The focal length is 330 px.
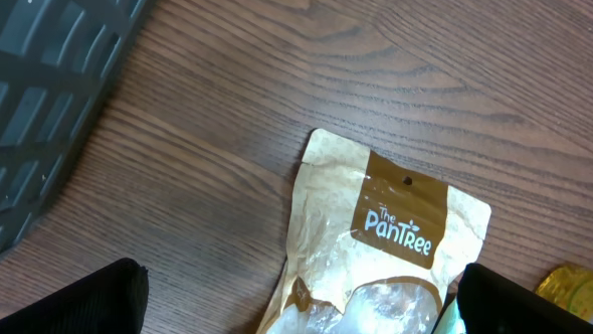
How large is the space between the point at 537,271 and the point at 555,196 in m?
0.062

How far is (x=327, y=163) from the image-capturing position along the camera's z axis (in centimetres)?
22.7

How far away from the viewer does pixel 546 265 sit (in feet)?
0.865

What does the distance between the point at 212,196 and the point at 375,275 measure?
0.124 m

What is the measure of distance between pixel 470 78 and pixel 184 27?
211 mm

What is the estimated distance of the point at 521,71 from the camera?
0.246m

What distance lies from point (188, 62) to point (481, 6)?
218 mm

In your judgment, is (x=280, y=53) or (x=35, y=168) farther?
(x=280, y=53)

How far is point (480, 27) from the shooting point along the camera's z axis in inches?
9.43

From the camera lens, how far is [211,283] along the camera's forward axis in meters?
0.240

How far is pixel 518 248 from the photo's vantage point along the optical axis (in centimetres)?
26.0

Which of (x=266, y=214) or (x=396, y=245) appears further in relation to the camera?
(x=266, y=214)

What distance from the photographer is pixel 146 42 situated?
0.722ft

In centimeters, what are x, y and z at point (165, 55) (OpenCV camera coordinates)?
(-9.0, -7.6, 22.2)

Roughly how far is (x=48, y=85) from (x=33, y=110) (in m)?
0.014

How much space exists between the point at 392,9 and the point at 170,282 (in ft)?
0.834

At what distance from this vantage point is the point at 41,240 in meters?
0.227

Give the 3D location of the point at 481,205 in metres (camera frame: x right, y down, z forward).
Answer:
(0.144, 0.030, 0.252)

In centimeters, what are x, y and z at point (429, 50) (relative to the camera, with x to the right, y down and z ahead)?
(9.8, -8.5, 23.8)

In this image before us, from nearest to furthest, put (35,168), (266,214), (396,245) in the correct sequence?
(35,168), (396,245), (266,214)

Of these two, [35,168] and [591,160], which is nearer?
[35,168]

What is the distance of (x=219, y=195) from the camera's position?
0.234 meters

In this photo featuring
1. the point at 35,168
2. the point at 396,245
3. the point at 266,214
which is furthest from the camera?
the point at 266,214
